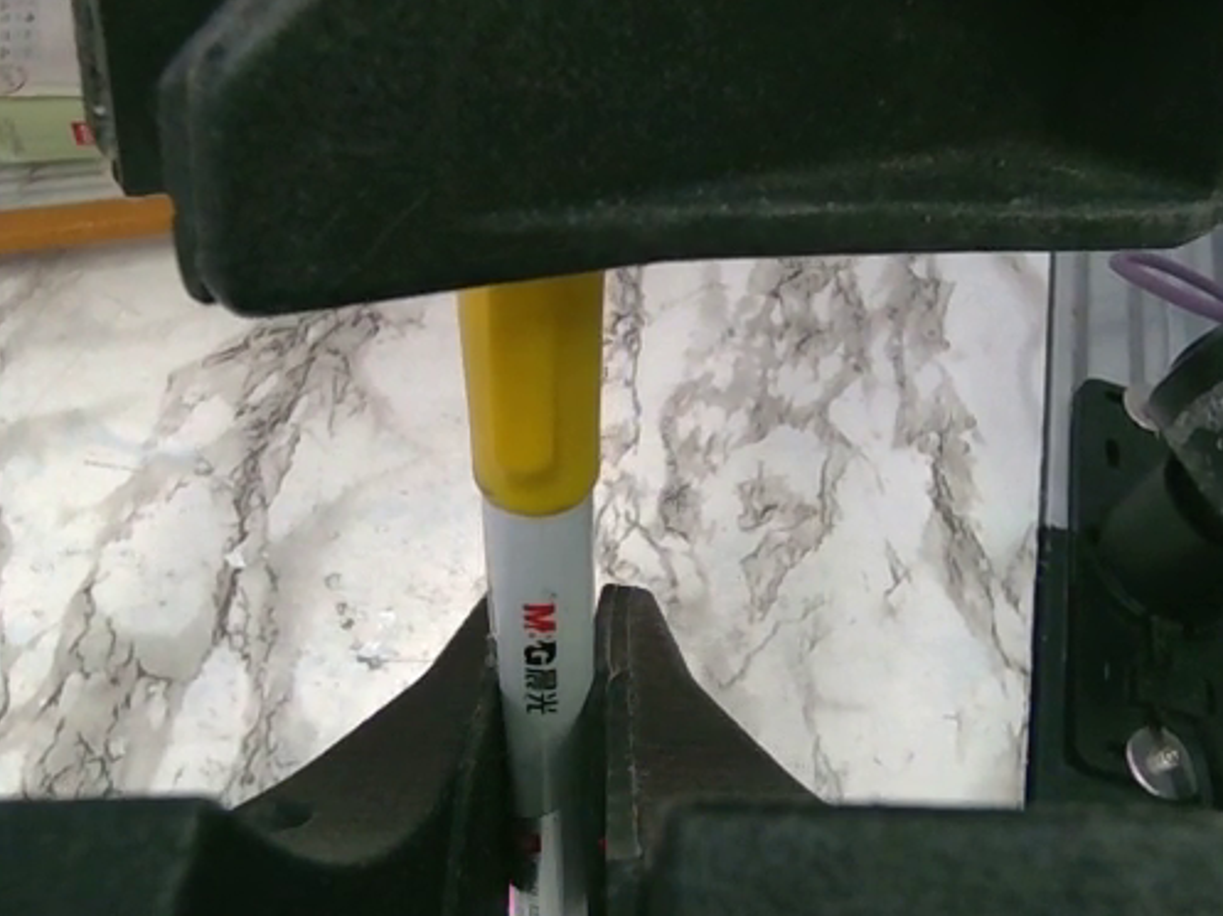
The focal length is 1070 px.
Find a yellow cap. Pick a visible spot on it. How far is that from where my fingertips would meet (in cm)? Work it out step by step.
Where the fingertips would meet: at (565, 612), depth ≈ 14.9 cm
Yellow cap: at (532, 323), depth ≈ 8.3 cm
Forward = object depth − fingertip depth = 8.3 − 14.9 = -6.6 cm
Right of the fingertips ≈ 0.1 cm
Down from the fingertips ≈ -3.1 cm
Straight-line distance = √(forward² + right² + down²) = √((-6.6)² + 0.1² + (-3.1)²) = 7.3 cm
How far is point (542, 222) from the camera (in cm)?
6.5
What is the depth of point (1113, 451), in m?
0.49
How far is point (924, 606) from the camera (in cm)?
43.8
